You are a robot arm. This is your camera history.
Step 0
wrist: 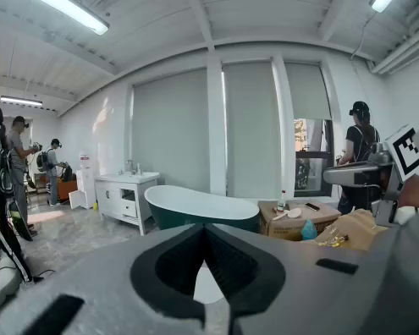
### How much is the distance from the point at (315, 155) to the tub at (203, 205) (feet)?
About 6.0 feet.

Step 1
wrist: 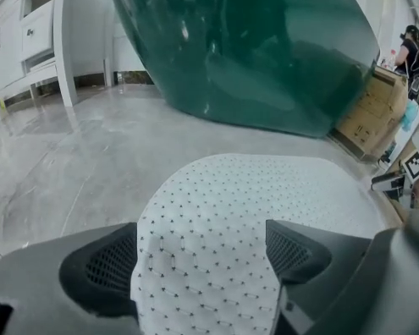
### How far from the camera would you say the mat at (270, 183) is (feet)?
About 0.8 feet.

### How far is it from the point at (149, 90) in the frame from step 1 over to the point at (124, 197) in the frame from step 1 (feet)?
About 2.2 feet.

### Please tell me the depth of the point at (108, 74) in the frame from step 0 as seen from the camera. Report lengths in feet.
About 5.4 feet.

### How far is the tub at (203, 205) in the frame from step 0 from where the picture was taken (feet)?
About 5.5 feet.

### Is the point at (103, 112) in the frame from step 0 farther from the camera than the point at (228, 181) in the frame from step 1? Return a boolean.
True

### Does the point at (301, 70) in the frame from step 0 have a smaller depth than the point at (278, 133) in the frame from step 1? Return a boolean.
False

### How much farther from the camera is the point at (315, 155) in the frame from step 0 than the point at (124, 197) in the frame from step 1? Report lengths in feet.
4.9 feet.

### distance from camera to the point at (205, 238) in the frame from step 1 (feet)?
About 0.5 feet.

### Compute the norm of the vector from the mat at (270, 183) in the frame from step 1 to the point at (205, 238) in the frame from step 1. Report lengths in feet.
About 0.5 feet.

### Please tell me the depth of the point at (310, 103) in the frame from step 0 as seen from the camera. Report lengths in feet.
About 4.9 feet.

